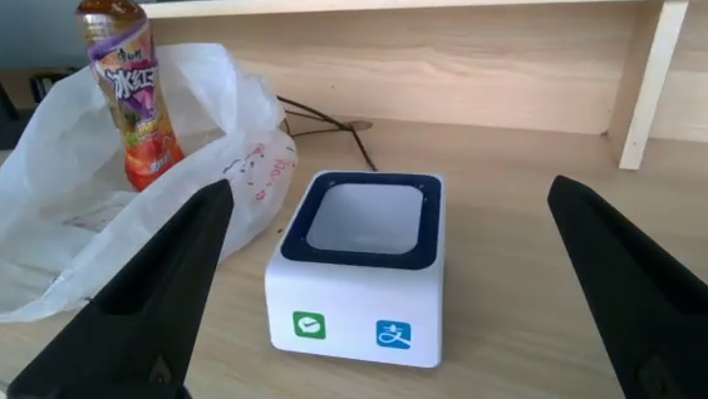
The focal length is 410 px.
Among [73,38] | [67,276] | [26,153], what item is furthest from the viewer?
[73,38]

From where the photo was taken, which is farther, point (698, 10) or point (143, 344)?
point (698, 10)

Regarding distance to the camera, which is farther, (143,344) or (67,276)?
(67,276)

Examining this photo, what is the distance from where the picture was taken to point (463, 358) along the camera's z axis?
0.23 metres

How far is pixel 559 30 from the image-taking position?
0.46m

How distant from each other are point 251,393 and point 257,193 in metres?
0.17

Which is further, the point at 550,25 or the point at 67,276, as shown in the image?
the point at 550,25

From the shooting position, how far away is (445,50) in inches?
20.62

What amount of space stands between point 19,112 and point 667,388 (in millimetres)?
924

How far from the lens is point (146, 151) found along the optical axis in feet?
1.40

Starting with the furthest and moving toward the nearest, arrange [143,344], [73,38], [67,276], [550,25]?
[73,38] > [550,25] > [67,276] > [143,344]

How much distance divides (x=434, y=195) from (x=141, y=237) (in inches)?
8.13

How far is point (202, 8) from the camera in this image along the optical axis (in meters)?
0.53

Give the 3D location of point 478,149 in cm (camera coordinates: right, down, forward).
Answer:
(14.7, -5.8, 47.9)

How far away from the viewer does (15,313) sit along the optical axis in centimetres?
25.5

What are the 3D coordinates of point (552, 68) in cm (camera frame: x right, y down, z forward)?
(23.6, -15.5, 48.0)

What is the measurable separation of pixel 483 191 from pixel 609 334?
312 mm

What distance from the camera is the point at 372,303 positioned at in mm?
210

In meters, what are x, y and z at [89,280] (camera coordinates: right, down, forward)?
(-0.175, 0.054, 0.273)

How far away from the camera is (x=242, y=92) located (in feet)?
1.33

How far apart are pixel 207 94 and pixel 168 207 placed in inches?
7.51

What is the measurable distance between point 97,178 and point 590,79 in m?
0.56

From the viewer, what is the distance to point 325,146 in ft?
1.75
